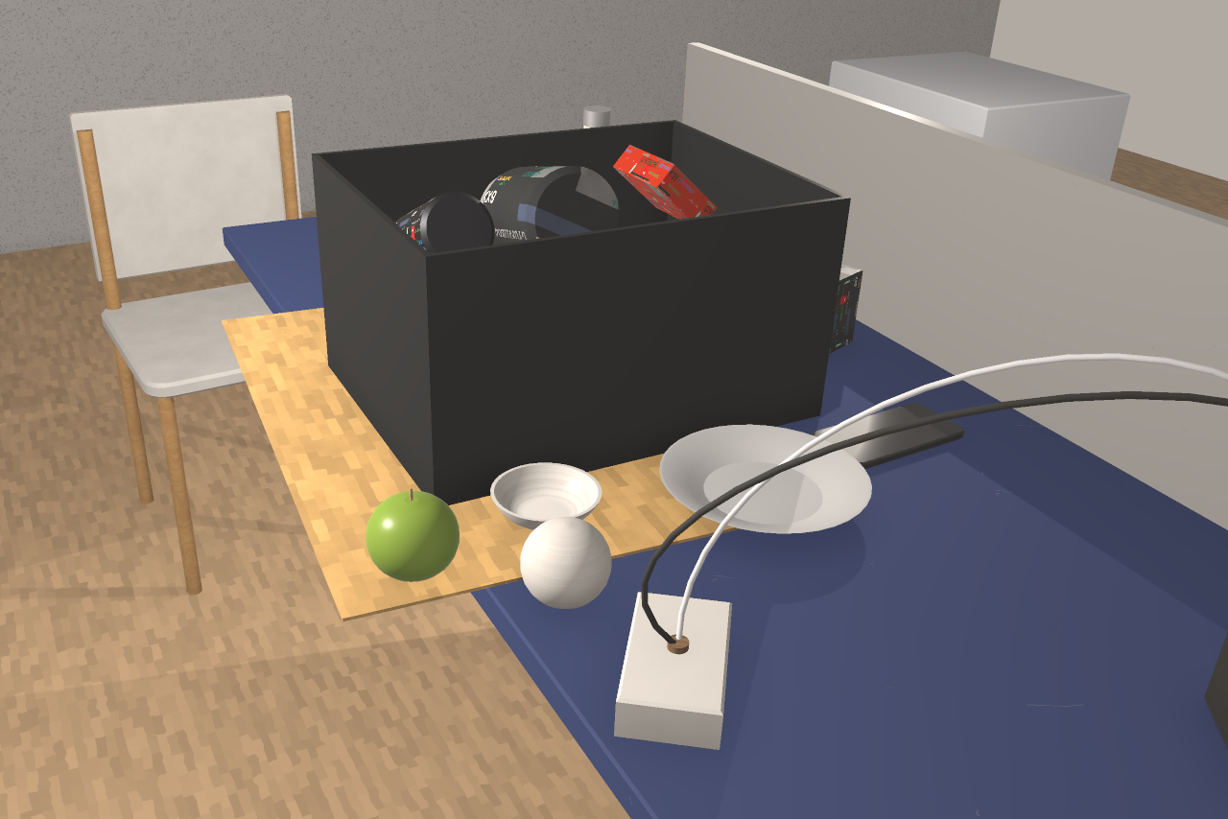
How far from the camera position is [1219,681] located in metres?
0.768

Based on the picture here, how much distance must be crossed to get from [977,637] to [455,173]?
0.664m

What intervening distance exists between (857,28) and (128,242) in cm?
407.4

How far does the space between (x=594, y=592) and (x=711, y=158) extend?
1.829 feet

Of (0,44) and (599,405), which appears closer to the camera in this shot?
(599,405)

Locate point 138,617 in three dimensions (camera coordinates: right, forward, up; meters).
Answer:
(-0.901, 2.198, -0.394)

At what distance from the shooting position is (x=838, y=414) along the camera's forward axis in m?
1.144

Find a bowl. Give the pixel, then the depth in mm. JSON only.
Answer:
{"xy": [545, 493], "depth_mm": 975}

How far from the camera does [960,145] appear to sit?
4.393ft

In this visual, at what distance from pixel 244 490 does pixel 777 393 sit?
5.968ft

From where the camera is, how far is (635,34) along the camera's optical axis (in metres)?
4.817

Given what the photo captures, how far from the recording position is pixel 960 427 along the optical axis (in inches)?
43.86

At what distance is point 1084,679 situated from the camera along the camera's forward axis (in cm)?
80.5

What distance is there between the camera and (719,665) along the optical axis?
0.753 m

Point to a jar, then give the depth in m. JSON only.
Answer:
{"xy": [550, 202], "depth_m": 0.966}

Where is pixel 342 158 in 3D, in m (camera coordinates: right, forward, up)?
(-0.256, 1.097, 0.237)

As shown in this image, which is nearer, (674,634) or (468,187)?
(674,634)

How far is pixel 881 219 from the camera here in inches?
58.34

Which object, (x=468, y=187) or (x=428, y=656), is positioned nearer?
(x=468, y=187)
